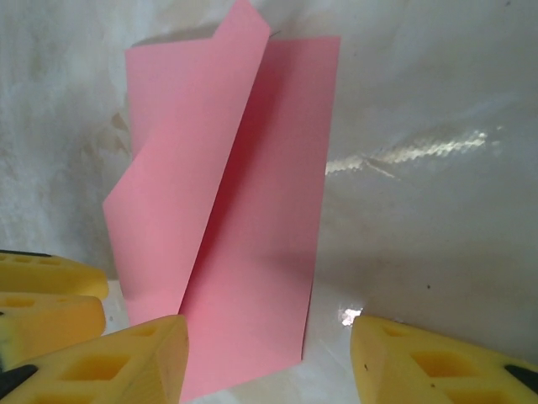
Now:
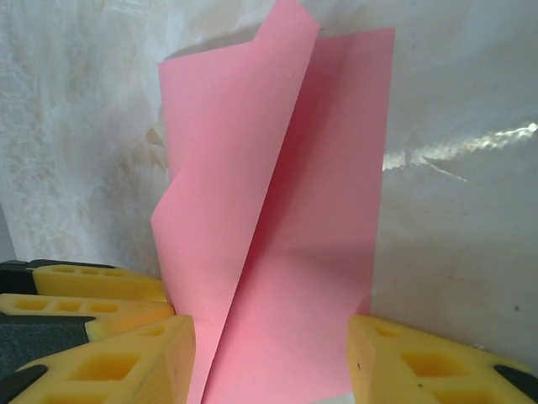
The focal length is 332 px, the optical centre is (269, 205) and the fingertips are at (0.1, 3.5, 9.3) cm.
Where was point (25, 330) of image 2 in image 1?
out of view
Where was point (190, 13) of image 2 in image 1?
[159, 3]
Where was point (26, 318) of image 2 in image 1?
out of view
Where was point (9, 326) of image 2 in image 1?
out of view
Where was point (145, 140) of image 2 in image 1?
[111, 124]
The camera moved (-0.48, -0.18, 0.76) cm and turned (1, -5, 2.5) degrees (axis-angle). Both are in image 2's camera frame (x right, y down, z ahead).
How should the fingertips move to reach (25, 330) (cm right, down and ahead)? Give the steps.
Same point in image 1: out of view, so can't triangulate
Estimated depth ~ 9.7 cm
Right of the camera ~ -7.3 cm
Down from the camera ~ 3.7 cm
Offset = (right, down, depth) - fingertips = (-7.3, 3.7, 9.7) - (0.1, 3.5, 9.3) = (-7.4, 0.2, 0.4) cm
Would closing now pinch that exact spot? no
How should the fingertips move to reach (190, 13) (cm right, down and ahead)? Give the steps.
Same point in image 1: (159, 3)
Lens distortion: small
With the camera's turn undone = (159, 3) rotated by (-1, 5, -2.5) degrees = (183, 20)
Parallax in x = 183 - 190 = -7 px, too small to triangulate
Estimated depth ~ 11.3 cm
Right of the camera = (x - centre x) * depth / focal length = (190 - 269) * 11.3 / 332 = -2.7 cm
Down from the camera = (y - centre y) * depth / focal length = (13 - 205) * 11.3 / 332 = -6.5 cm
Offset = (right, down, depth) - fingertips = (-2.7, -6.5, 11.3) - (0.1, 3.5, 9.3) = (-2.8, -10.0, 2.0) cm
Would closing now pinch that exact spot? no
